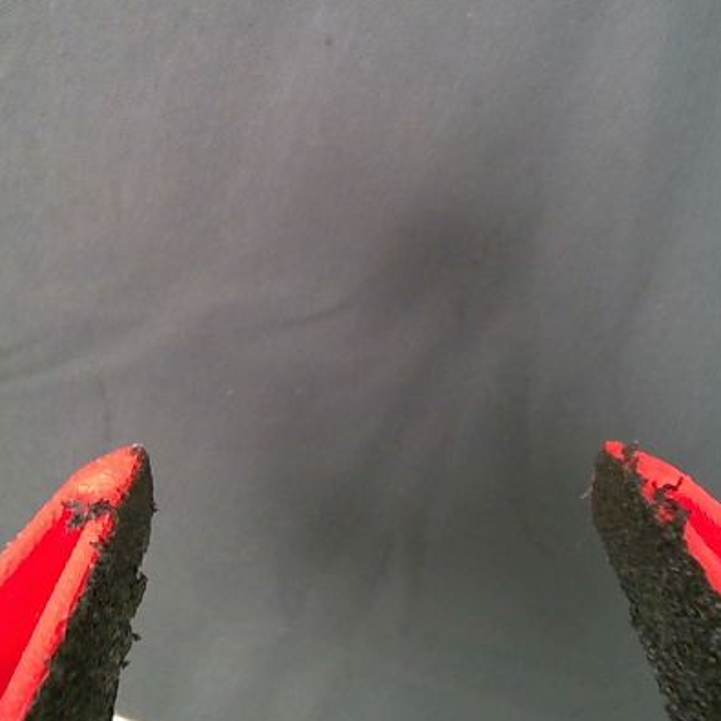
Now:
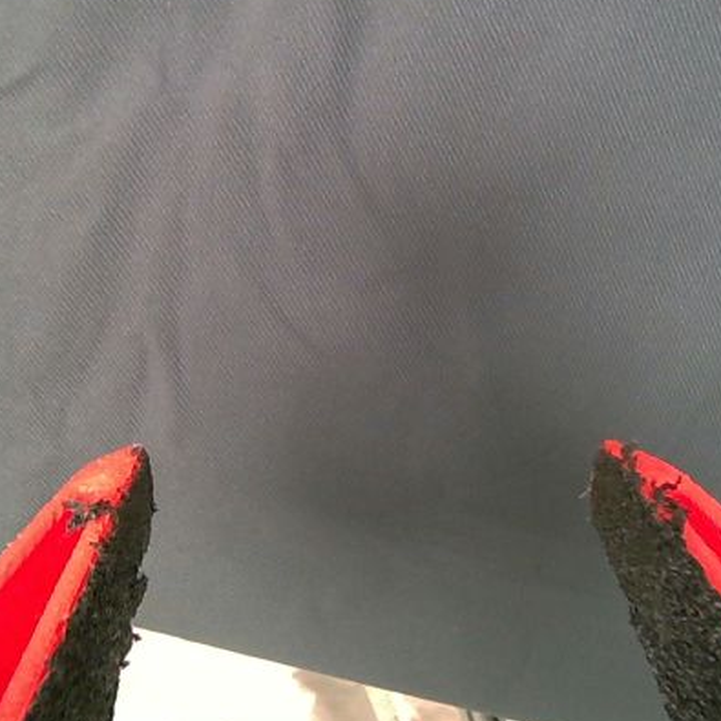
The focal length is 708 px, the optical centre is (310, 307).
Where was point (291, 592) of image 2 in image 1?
out of view
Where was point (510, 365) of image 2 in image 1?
out of view
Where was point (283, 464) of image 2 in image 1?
[495, 656]
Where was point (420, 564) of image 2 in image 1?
out of view
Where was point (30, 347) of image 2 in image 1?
[280, 538]
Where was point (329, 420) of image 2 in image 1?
[546, 621]
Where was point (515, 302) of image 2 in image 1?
out of view
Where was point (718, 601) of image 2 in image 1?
on the gripper
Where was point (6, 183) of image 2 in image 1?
[289, 396]
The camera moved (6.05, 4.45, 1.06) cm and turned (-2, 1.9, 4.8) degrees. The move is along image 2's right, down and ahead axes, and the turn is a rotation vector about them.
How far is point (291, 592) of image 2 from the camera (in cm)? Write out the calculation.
Match in image 1: out of view, so can't triangulate
Depth ≈ 20.5 cm
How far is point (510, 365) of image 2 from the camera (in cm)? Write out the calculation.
Match in image 1: out of view, so can't triangulate
Depth ≈ 18.6 cm
